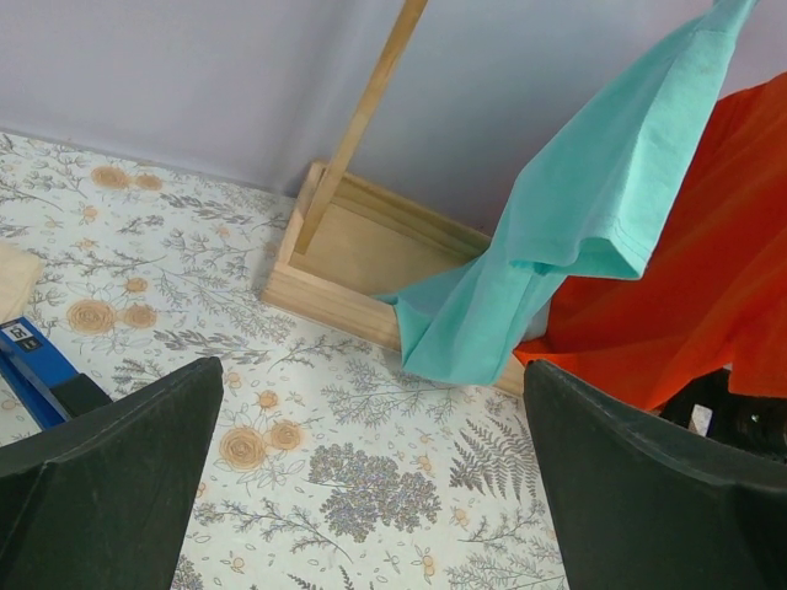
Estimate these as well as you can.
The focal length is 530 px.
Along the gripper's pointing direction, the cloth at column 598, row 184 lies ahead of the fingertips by 20.4 cm.
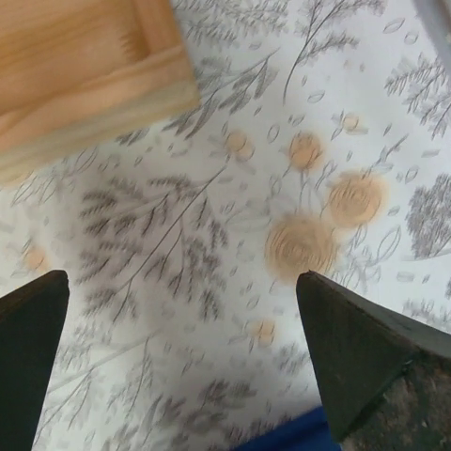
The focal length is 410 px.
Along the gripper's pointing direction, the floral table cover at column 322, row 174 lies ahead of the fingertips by 8.8 cm.
